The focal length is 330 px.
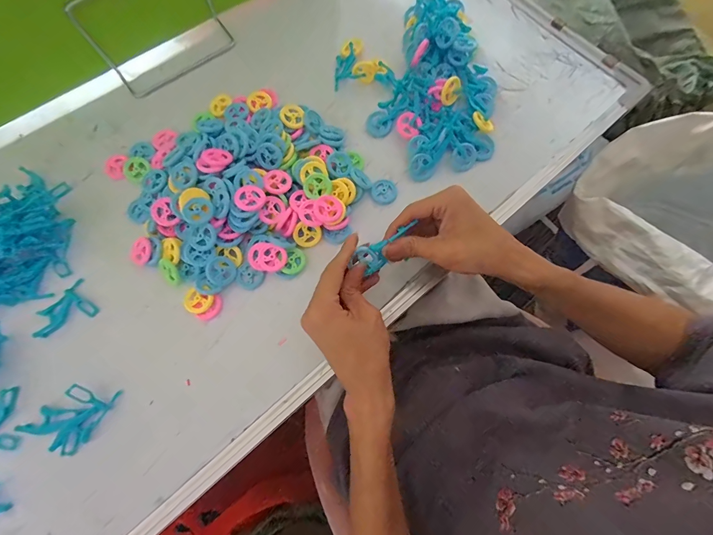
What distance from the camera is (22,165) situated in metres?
0.384

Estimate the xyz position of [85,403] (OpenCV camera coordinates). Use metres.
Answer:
(-0.257, 0.129, 0.314)

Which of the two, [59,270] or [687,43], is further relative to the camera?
[687,43]

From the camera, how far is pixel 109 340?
0.333 meters

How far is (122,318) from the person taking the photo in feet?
1.120

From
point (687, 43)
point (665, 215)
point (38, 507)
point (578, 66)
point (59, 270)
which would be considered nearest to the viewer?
point (38, 507)

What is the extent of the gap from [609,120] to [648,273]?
0.622 ft

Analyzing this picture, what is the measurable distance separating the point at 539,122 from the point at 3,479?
2.179 feet

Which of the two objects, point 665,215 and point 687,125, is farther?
point 665,215

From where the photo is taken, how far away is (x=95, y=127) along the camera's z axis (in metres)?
0.408

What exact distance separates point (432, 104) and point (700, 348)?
0.352 meters

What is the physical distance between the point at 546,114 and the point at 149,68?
1.655 feet

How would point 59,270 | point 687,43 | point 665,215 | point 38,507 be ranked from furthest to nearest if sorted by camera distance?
point 687,43, point 665,215, point 59,270, point 38,507

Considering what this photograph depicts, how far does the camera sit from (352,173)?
14.25 inches

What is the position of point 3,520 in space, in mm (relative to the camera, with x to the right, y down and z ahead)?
(-316, 226, 296)

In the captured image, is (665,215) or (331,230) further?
(665,215)

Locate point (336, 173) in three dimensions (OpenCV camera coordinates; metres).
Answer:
(-0.023, -0.106, 0.372)

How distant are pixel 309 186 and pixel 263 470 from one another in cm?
54.5

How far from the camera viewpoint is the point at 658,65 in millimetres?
814

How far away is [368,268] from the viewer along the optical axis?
0.309 m

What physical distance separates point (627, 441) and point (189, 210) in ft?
1.406

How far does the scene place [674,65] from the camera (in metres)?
0.821

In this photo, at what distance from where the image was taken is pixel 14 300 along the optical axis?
34.2 centimetres
